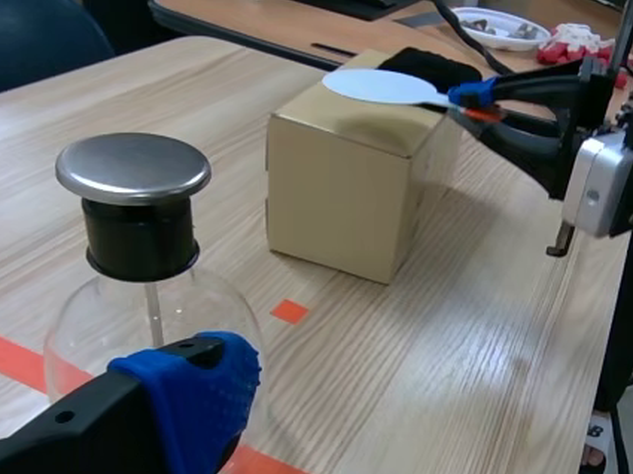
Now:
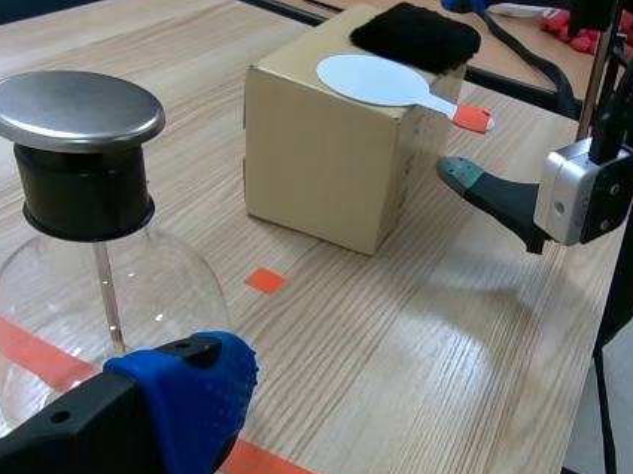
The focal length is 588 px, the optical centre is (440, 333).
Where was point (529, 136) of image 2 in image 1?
hidden
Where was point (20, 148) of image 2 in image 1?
[87, 202]
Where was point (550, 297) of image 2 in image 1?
[558, 317]
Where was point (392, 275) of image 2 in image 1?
[408, 301]
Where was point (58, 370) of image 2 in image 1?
hidden
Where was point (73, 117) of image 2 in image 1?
[134, 174]
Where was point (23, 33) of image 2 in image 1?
[54, 90]
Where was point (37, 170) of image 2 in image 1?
[101, 221]
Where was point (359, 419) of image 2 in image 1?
[384, 438]
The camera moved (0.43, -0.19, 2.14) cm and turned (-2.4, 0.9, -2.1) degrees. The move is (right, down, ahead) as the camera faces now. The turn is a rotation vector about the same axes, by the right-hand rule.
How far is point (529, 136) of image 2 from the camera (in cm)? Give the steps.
In image 1: hidden, so can't triangulate
Estimated depth ≈ 59.4 cm
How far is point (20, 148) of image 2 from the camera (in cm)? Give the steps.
In image 1: (87, 202)
Lens distortion: too large to triangulate
Estimated depth ≈ 17.4 cm
